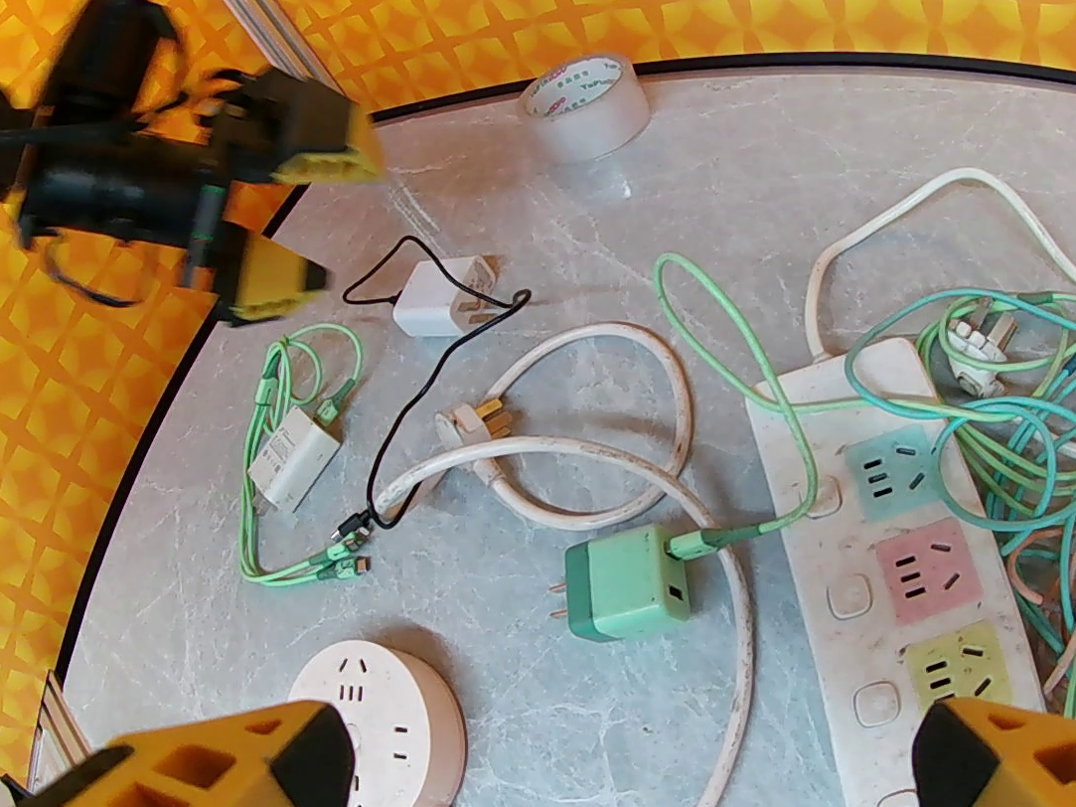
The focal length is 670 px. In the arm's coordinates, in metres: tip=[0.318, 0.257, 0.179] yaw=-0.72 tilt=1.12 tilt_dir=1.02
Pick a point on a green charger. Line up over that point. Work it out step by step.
Green charger: at (623, 585)
Spot straight below the gripper: (768, 762)
Offset right in the picture ≈ -0.049 m
Offset up in the picture ≈ 0.075 m
Picture right, in the arm's axes = (cos(yaw), sin(yaw)) = (cos(-0.72), sin(-0.72)) = (0.752, -0.659)
Picture up, in the arm's axes = (-sin(yaw), cos(yaw)) = (0.659, 0.752)
Move = offset right × picture right + offset up × picture up = -0.049 × (0.752, -0.659) + 0.075 × (0.659, 0.752) = (0.013, 0.089) m
Target = tip + move = (0.318, 0.257) + (0.013, 0.089) = (0.331, 0.346) m
Length of the move = √(0.013² + 0.089²) = 0.090 m
Lined up before the move (within 0.02 m)? 0.090 ≥ 0.02, so no
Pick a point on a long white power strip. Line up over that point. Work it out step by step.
Long white power strip: at (898, 551)
Spot straight below the gripper: (768, 762)
Offset right in the picture ≈ 0.059 m
Offset up in the picture ≈ 0.069 m
Picture right, in the arm's axes = (cos(yaw), sin(yaw)) = (cos(-0.72), sin(-0.72)) = (0.752, -0.659)
Picture up, in the arm's axes = (-sin(yaw), cos(yaw)) = (0.659, 0.752)
Move = offset right × picture right + offset up × picture up = 0.059 × (0.752, -0.659) + 0.069 × (0.659, 0.752) = (0.090, 0.013) m
Target = tip + move = (0.318, 0.257) + (0.090, 0.013) = (0.408, 0.270) m
Length of the move = √(0.090² + 0.013²) = 0.091 m
Lined up before the move (within 0.02 m)? 0.091 ≥ 0.02, so no
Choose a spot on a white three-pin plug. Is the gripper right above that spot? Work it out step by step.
White three-pin plug: at (472, 426)
Spot straight below the gripper: (768, 762)
Offset right in the picture ≈ -0.136 m
Offset up in the picture ≈ 0.176 m
Picture right, in the arm's axes = (cos(yaw), sin(yaw)) = (cos(-0.72), sin(-0.72)) = (0.752, -0.659)
Picture up, in the arm's axes = (-sin(yaw), cos(yaw)) = (0.659, 0.752)
Move = offset right × picture right + offset up × picture up = -0.136 × (0.752, -0.659) + 0.176 × (0.659, 0.752) = (0.014, 0.222) m
Target = tip + move = (0.318, 0.257) + (0.014, 0.222) = (0.332, 0.479) m
Length of the move = √(0.014² + 0.222²) = 0.222 m
Lined up (within 0.02 m)? 0.222 ≥ 0.02, so no
